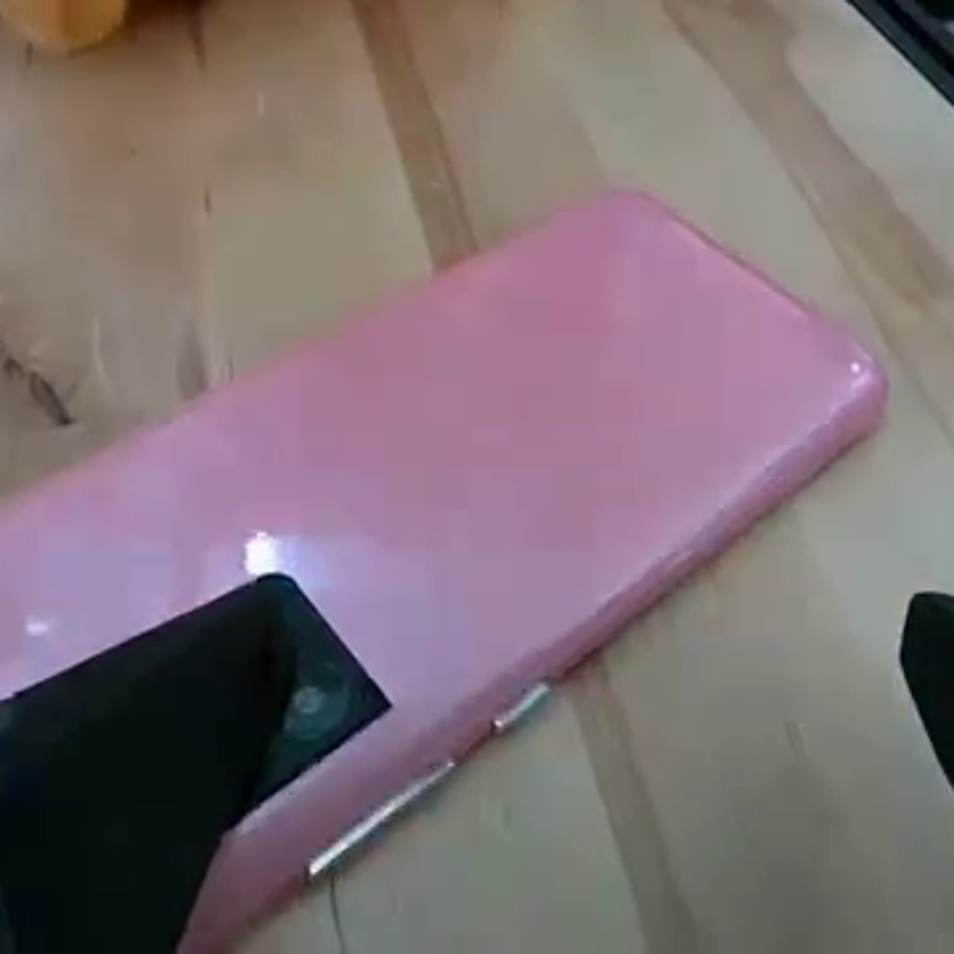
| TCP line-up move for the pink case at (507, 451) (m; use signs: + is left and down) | [0.012, -0.016] |
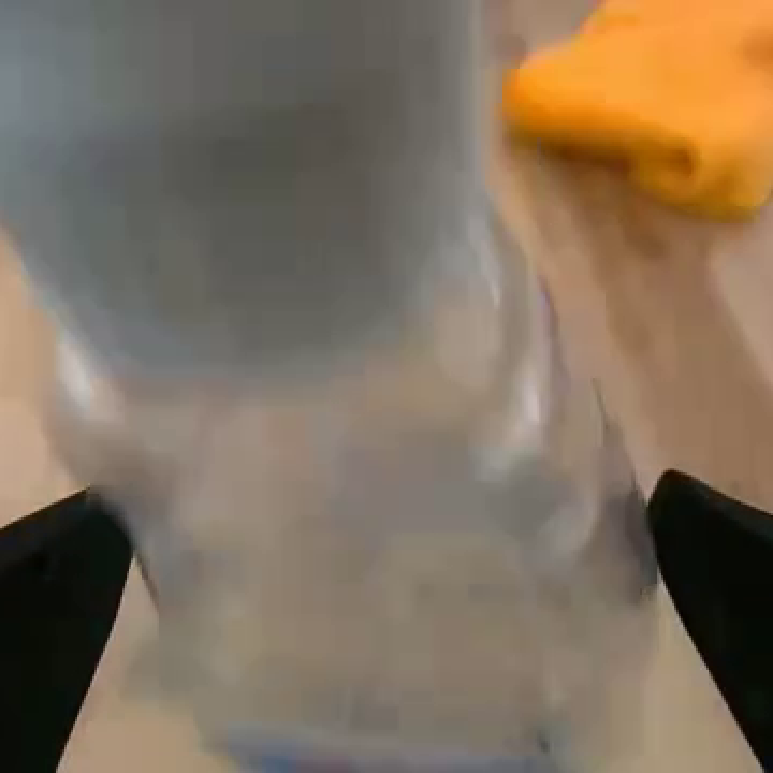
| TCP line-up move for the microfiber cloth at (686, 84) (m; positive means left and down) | [-0.146, -0.080] |
